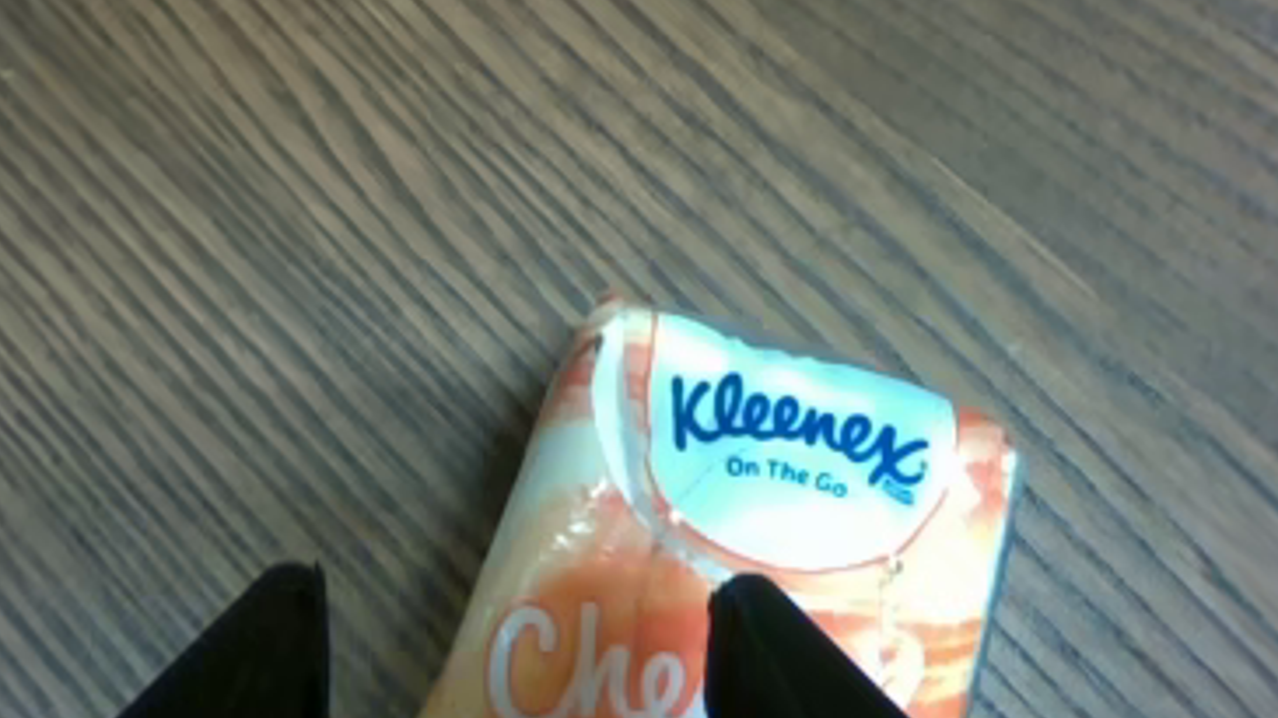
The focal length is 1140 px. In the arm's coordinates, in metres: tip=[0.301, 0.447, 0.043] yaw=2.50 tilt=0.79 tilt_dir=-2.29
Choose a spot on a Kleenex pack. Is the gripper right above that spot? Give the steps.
Kleenex pack: pixel (800, 446)
Where the gripper would land: (511, 631)
Error right in the picture ≈ 0.031 m
Error up in the picture ≈ 0.019 m
Picture right, in the arm's axes = (cos(yaw), sin(yaw)) = (cos(2.50), sin(2.50)) = (-0.801, 0.598)
Picture up, in the arm's axes = (-sin(yaw), cos(yaw)) = (-0.598, -0.801)
Move = error right × picture right + error up × picture up = 0.031 × (-0.801, 0.598) + 0.019 × (-0.598, -0.801) = (-0.036, 0.003) m
New position = tip + move = (0.301, 0.447) + (-0.036, 0.003) = (0.265, 0.450) m
Distance to move = √((-0.036)² + 0.003²) = 0.036 m
Lined up (within 0.02 m)? 0.036 ≥ 0.02, so no
